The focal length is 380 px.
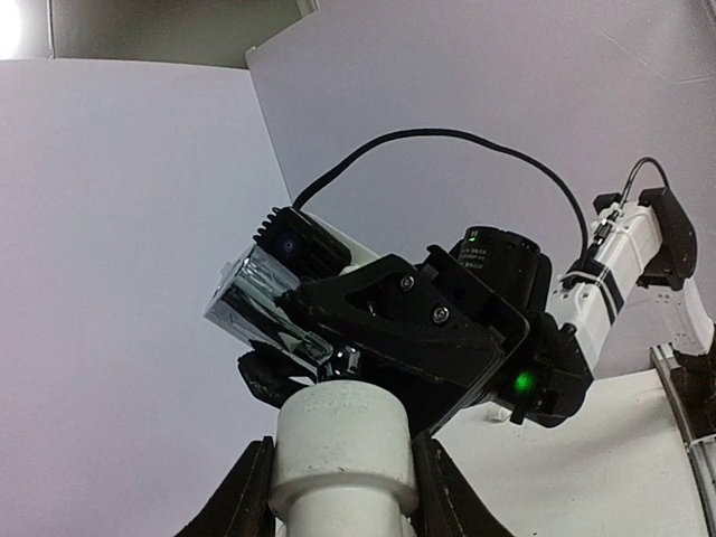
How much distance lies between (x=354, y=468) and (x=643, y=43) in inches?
32.54

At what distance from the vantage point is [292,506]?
2.86 inches

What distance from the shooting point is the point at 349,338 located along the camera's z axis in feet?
0.356

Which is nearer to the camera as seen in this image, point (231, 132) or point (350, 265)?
point (350, 265)

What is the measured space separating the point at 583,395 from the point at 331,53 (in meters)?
0.808

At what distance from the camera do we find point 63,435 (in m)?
0.382

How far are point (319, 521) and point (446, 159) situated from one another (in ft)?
2.446

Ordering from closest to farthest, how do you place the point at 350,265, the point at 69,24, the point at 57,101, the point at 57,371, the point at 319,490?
the point at 319,490 → the point at 350,265 → the point at 57,371 → the point at 57,101 → the point at 69,24

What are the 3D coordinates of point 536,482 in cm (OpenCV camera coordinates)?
(29.9, 35.1, 48.6)

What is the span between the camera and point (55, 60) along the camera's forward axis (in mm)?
446

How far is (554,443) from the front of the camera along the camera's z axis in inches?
21.79

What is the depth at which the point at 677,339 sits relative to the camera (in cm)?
59.2

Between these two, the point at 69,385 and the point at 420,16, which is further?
the point at 420,16

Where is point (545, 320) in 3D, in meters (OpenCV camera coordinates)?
(0.136, 0.040, 0.238)

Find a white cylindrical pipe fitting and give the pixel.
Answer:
[341,448]

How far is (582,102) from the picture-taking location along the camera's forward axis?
1.903 feet

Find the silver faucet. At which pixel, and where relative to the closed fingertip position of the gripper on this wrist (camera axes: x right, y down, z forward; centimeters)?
(263, 308), offset (-2.6, -3.8, 1.8)

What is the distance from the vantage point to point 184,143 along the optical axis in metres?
0.671

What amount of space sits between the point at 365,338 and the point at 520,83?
707 millimetres
